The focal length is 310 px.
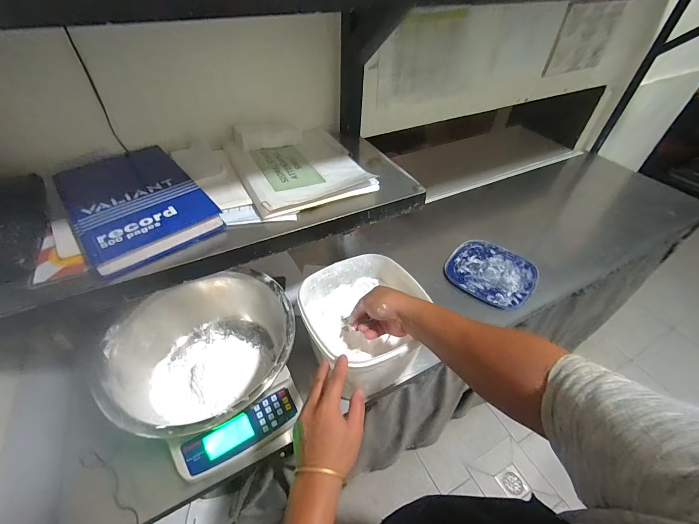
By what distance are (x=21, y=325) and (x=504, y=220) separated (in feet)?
6.005

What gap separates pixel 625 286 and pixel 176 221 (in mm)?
1351

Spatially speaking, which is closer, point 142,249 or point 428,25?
point 142,249

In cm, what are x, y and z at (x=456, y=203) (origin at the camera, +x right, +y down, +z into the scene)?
(39.3, -21.4, 115.2)

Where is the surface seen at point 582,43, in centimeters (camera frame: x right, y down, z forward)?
(73.2, -68.7, 98.4)

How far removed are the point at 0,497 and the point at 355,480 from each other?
3.206 ft

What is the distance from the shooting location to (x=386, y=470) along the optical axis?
1.163 m

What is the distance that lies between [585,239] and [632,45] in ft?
2.429

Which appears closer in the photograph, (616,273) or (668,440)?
(668,440)

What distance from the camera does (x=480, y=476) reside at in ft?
3.974

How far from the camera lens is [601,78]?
3.794ft

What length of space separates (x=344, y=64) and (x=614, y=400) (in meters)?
0.697

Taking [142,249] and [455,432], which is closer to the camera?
[142,249]

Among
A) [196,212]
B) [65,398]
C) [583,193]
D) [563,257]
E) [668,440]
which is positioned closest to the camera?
[668,440]

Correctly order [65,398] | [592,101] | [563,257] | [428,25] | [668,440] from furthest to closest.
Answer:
[563,257]
[592,101]
[428,25]
[65,398]
[668,440]

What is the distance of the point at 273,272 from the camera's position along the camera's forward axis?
85.5 cm

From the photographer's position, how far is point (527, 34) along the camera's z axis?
0.846 meters

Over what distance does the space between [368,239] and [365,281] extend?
28.5 cm

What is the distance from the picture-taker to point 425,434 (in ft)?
3.660

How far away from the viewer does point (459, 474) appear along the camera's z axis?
3.979ft

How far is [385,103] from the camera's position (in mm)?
813

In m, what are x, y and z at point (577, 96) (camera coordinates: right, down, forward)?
(0.918, -0.666, 1.263)

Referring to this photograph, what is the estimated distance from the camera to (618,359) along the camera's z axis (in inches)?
56.64
